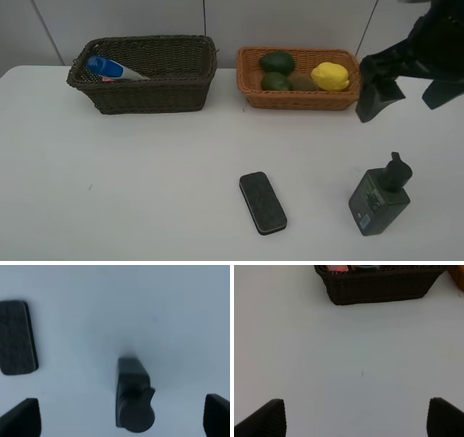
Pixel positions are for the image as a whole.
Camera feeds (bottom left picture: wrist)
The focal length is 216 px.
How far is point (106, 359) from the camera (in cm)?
32.4
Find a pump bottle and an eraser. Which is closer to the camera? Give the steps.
Pump bottle: at (133, 397), depth ~ 20.1 cm
Eraser: at (16, 336), depth ~ 30.3 cm
Depths: 20.1 < 30.3
Closer: pump bottle
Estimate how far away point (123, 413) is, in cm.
19.3
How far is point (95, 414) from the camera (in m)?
0.34
